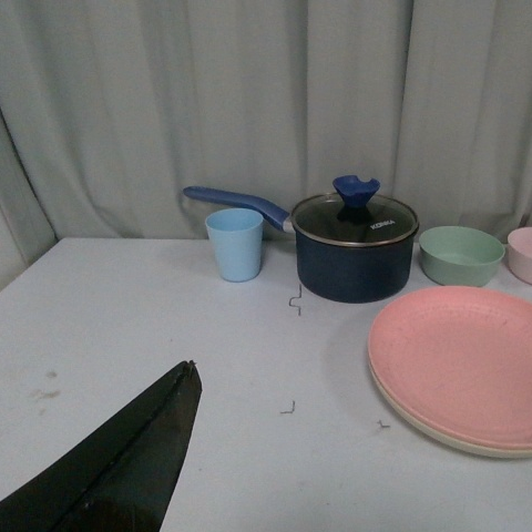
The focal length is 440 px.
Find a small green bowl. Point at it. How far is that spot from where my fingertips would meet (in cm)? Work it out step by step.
Where the fingertips would meet: pixel (368, 365), depth ≈ 10.2 cm
Small green bowl: pixel (467, 266), depth ≈ 57.8 cm
Forward = object depth - fingertip depth = 57.8 - 10.2 = 47.6 cm
Right of the fingertips ≈ 17.0 cm
Down from the fingertips ≈ -2.9 cm
Straight-line distance = sqrt(forward^2 + right^2 + down^2) = sqrt(47.6^2 + 17.0^2 + (-2.9)^2) = 50.6 cm
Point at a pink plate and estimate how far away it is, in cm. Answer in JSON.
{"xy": [469, 360], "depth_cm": 46.6}
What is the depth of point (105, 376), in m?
0.46
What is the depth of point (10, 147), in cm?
59.9
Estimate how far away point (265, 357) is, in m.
0.48
